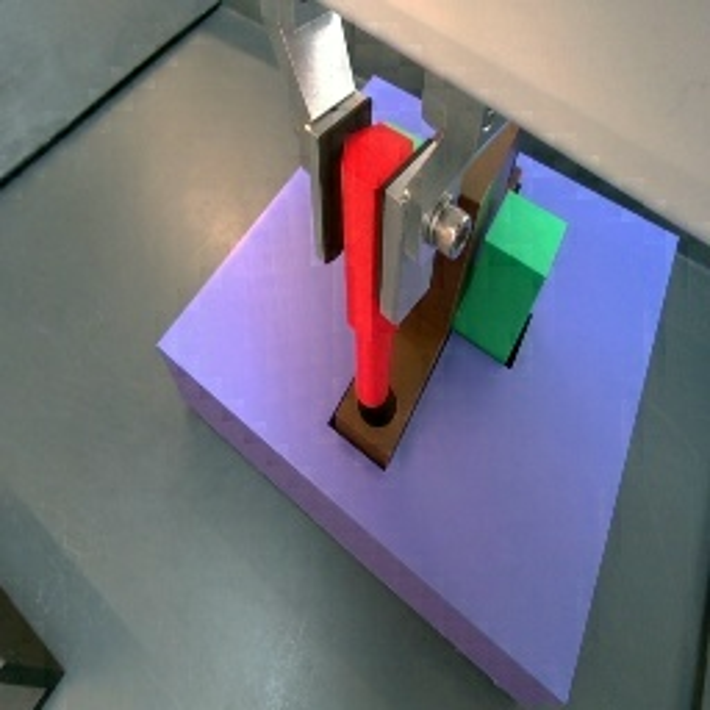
Q1. Looking from the camera, how much further away is the spot at (203, 397) than the spot at (497, 536)? I need it in cm. No need to be exact. Reply in plain English.
A1. The spot at (203, 397) is farther by 4 centimeters.

Q2. Tell me the distance between the spot at (497, 536) and the spot at (281, 248). I need it in cm. No need to be exact. Reply in plain English.
A2. Estimated: 17 centimeters.

Q3. I'd like to know which is nearer the camera: the spot at (456, 245) or the spot at (281, 248). Reply in plain English.
A3. It looks like the spot at (456, 245) is nearer.

Q4. Depth of the spot at (87, 411) from the viewer? I need it in cm. No need to be exact. Reply in plain English.
A4. It's roughly 28 centimeters from the lens.

Q5. The spot at (220, 464) and the spot at (87, 411): distance? I need it in cm. No need to be exact. Reply in plain English.
A5. Straight line: 9 centimeters.

Q6. Work out how far the spot at (220, 464) is from the camera's viewpoint. I need it in cm. No need to be exact. Reply in plain English.
A6. It's 27 centimeters away.

Q7. Please report the distance between the lens and the spot at (106, 478). I need it in cm. No need to be exact. Reply in plain English.
A7. 26 centimeters from the camera.

